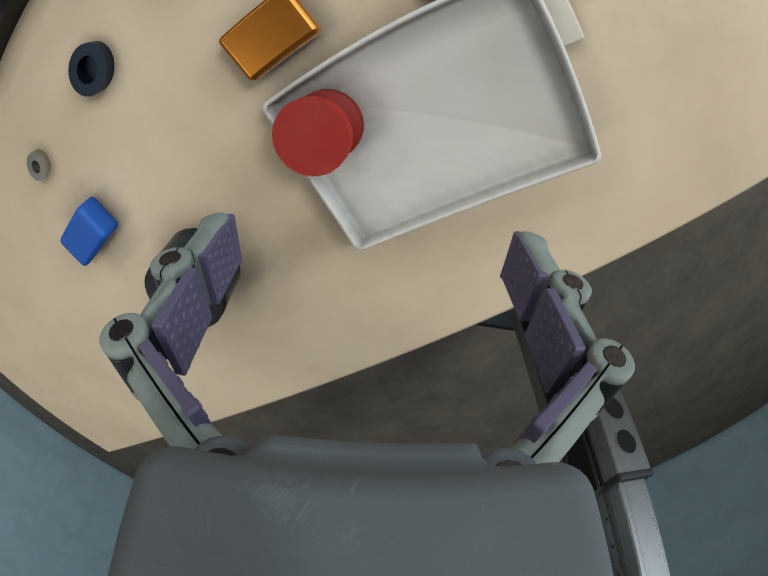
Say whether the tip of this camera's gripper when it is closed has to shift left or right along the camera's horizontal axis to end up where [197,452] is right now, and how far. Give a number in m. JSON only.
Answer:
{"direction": "left", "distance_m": 0.025}

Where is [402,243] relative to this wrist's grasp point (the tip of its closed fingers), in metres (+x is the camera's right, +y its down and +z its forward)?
(0.026, -0.035, 0.287)

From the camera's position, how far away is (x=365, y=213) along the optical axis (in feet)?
1.230

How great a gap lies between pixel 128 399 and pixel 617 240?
3.346ft

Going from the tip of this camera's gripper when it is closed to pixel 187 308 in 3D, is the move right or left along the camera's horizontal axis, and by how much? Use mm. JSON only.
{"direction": "left", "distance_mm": 54}

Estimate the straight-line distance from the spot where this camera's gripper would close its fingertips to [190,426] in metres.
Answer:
0.093

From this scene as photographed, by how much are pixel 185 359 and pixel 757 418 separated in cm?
571.5

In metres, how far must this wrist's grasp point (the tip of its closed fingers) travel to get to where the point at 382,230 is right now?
0.246

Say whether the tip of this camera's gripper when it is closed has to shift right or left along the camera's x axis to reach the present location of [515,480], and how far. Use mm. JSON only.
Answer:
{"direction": "right", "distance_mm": 24}

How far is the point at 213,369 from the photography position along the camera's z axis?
0.596 metres

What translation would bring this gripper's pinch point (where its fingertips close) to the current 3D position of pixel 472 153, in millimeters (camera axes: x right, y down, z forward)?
(85, -106, 175)

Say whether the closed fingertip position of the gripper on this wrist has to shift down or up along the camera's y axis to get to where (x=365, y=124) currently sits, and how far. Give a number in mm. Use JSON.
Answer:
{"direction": "up", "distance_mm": 134}

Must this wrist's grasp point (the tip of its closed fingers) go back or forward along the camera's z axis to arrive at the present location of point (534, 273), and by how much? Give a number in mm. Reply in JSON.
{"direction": "back", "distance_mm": 24}

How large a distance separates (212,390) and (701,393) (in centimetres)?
347.7

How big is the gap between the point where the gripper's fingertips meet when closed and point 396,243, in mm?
290

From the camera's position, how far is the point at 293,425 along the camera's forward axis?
2209 millimetres

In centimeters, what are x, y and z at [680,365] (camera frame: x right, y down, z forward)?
(202.4, 52.9, 188.6)

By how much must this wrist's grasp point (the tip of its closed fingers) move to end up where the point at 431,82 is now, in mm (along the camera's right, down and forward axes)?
(45, -160, 141)

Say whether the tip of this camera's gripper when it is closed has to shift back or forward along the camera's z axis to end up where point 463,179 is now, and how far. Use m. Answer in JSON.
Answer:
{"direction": "forward", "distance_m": 0.193}

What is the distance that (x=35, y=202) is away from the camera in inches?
14.35
